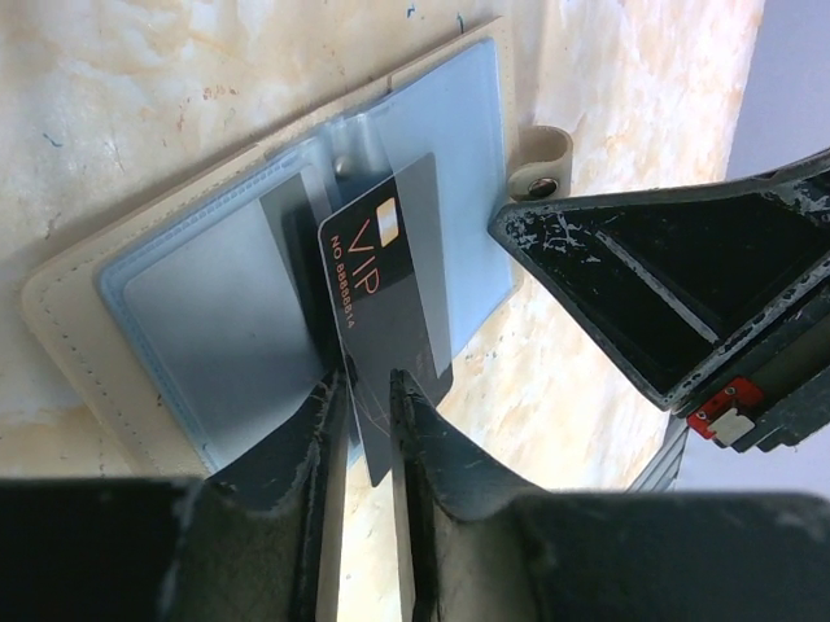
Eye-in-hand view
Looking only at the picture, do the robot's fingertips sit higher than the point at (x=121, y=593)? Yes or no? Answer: yes
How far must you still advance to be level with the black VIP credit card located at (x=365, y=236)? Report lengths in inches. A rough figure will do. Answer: 1in
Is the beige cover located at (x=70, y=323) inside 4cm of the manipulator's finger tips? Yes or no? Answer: no
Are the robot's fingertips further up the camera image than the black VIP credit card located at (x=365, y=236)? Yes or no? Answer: no
